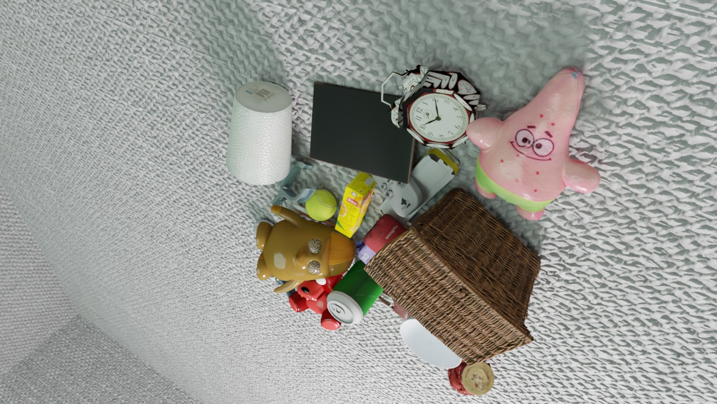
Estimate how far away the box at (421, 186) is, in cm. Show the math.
Edges: (380, 210), (446, 149)
True span ≈ 16.1 cm
Apparent span = √((446 − 380)² + (210 − 149)²) = 90 px
Focal length ≈ 510 px
Depth = focal length × true span / apparent span = 510 × 16.1 / 90 = 91.2 cm
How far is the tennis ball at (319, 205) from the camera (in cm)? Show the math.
Edges: (304, 205), (337, 205)
True span ≈ 6.8 cm
Apparent span = 337 − 304 = 33 px
Depth = focal length × true span / apparent span = 510 × 6.8 / 33 = 105.1 cm
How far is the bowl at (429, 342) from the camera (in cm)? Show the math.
Edges: (402, 322), (454, 367)
True span ≈ 14.9 cm
Apparent span = √((454 − 402)² + (367 − 322)²) = 69 px
Depth = focal length × true span / apparent span = 510 × 14.9 / 69 = 110.1 cm
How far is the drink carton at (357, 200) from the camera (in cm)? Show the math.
Edges: (364, 172), (344, 235)
True span ≈ 13.0 cm
Apparent span = √((364 − 344)² + (235 − 172)²) = 66 px
Depth = focal length × true span / apparent span = 510 × 13.0 / 66 = 100.5 cm
